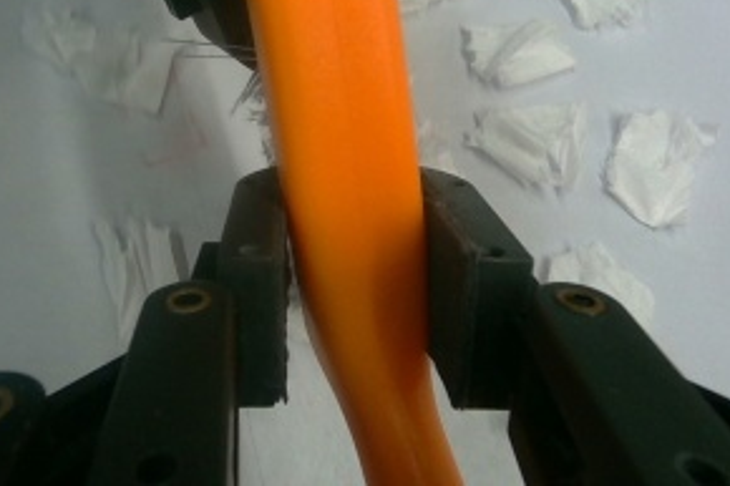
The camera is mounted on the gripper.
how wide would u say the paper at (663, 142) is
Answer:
about 4 centimetres
